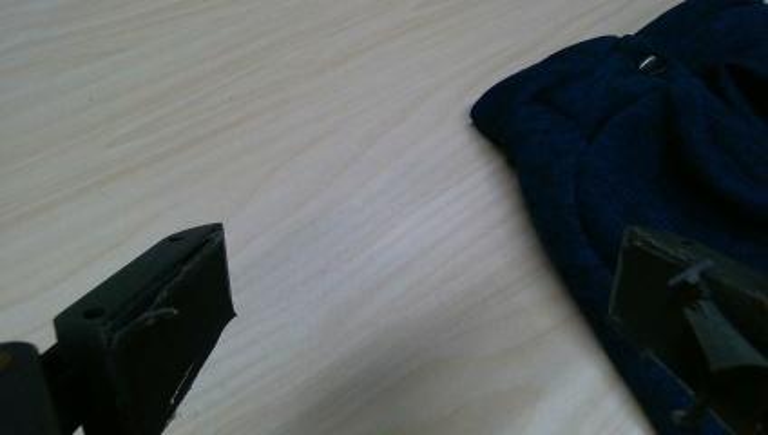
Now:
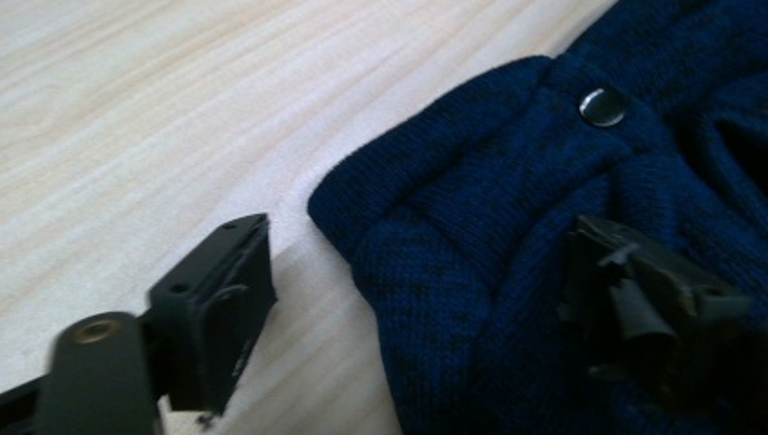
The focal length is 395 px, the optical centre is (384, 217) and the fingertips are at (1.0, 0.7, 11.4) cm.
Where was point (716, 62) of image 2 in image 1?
[727, 40]
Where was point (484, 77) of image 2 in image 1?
[579, 44]
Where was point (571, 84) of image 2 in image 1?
[631, 49]
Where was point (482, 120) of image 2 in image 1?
[579, 63]
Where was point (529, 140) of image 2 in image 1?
[607, 73]
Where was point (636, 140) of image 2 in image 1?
[673, 79]
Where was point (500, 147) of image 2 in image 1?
[591, 74]
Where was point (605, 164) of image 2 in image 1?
[654, 88]
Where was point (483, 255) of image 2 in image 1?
[583, 117]
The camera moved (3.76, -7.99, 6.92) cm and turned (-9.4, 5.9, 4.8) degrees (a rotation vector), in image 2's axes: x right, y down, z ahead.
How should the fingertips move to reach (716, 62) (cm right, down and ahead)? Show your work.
Match in image 1: (727, 40)
Lens distortion: small
With the camera's turn undone = (727, 40) rotated by (9.4, -5.9, -4.8) degrees = (671, -54)
Parallax in y = -54 - 62 = -116 px
Pixels from centre = -54 - 217 = -271 px
Depth = (focal length * move down - pixels from centre * move ahead) / parallax = (395 * (-7.99) - (-271) * 6.92) / (-116) = (-3156.05 - (-1875.32)) / (-116) = -1280.73 / (-116) = 11.0 cm
Right of the camera: about 9.4 cm
Down from the camera: about -4.4 cm
From the fingertips = (right, down, depth) - fingertips = (9.4, -4.4, 11.0) - (1.0, 0.7, 11.4) = (8.4, -5.1, -0.4) cm
Between the fingers? no
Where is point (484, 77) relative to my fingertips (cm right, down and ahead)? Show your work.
Match in image 1: (579, 44)
Lens distortion: small
With the camera's turn undone = (579, 44) rotated by (9.4, -5.9, -4.8) degrees = (528, -45)
Parallax in y = -45 - 77 = -122 px
Pixels from centre = -45 - 217 = -262 px
Depth = (focal length * move down - pixels from centre * move ahead) / parallax = (395 * (-7.99) - (-262) * 6.92) / (-122) = (-3156.05 - (-1813.04)) / (-122) = -1343.01 / (-122) = 11.0 cm
Right of the camera = (x - centre x) * depth / focal length = (484 - 384) * 11.0 / 395 = 2.8 cm
Down from the camera = (y - centre y) * depth / focal length = (77 - 217) * 11.0 / 395 = -3.9 cm
From the fingertips = (right, down, depth) - fingertips = (2.8, -3.9, 11.0) - (1.0, 0.7, 11.4) = (1.8, -4.6, -0.4) cm
Between the fingers? no
